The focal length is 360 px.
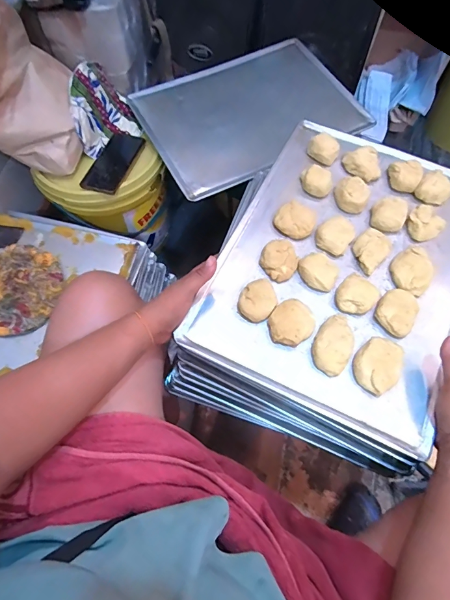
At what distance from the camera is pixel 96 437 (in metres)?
0.405

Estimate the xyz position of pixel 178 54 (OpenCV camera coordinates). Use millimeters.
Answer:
(-131, -691, 1021)

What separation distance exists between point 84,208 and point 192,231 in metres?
0.391

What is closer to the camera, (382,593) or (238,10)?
(382,593)

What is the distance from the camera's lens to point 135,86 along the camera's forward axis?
2.809 feet

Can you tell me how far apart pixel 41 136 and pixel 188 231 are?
46.8 centimetres

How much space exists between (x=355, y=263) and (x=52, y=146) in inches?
24.29

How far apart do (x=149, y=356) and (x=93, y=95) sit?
58.6cm

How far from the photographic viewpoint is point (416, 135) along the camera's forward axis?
1191 millimetres

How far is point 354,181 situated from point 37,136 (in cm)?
61.1

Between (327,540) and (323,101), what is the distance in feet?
2.703

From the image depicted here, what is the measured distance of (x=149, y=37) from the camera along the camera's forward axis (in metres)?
0.833

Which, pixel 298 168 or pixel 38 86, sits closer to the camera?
pixel 298 168

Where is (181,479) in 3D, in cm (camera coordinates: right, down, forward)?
(-5.2, 21.4, 43.1)

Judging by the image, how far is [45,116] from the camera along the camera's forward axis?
709 mm

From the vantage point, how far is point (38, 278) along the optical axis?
2.320 feet

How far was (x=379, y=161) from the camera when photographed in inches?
23.04

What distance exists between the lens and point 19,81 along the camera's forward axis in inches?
25.54

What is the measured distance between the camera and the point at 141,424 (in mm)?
452

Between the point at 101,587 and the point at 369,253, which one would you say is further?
the point at 369,253

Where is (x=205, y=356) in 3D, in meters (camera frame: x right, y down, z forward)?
(-0.025, 0.074, 0.471)

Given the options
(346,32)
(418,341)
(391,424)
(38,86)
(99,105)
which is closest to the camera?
(391,424)

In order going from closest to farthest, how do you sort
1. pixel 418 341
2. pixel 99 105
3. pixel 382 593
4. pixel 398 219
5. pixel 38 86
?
pixel 382 593, pixel 418 341, pixel 398 219, pixel 38 86, pixel 99 105
